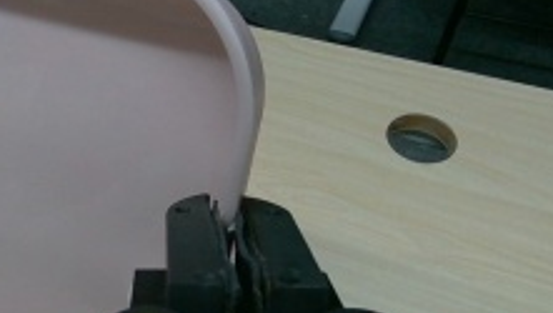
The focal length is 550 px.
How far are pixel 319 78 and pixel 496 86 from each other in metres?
0.138

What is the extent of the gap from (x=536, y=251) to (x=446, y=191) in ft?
0.214

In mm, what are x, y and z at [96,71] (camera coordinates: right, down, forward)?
(-52, -25, 152)

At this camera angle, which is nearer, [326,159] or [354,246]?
[354,246]

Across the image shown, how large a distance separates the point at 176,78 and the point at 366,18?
1.489 m

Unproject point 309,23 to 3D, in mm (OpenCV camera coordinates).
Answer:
(78, -354, 1542)

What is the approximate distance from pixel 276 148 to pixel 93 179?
0.852 feet

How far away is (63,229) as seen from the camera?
0.166 m

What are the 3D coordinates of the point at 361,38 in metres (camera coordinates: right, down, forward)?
(0.210, -0.302, 1.509)

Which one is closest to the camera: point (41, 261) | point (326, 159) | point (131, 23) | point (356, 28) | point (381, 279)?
point (131, 23)

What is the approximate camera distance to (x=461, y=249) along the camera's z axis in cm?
36.9

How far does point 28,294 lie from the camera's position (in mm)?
172

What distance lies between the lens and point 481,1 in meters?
1.631

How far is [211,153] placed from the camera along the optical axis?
0.141m

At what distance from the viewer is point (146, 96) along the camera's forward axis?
147mm

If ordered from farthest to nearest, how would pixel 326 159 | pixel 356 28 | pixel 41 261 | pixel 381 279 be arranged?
pixel 356 28
pixel 326 159
pixel 381 279
pixel 41 261

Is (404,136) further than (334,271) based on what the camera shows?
Yes

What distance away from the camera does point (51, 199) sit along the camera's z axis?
0.541 feet

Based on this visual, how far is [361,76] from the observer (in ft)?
1.550

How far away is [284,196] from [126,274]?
9.04 inches

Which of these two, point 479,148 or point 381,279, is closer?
point 381,279

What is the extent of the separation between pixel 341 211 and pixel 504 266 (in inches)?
4.06

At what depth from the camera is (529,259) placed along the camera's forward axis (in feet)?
1.207
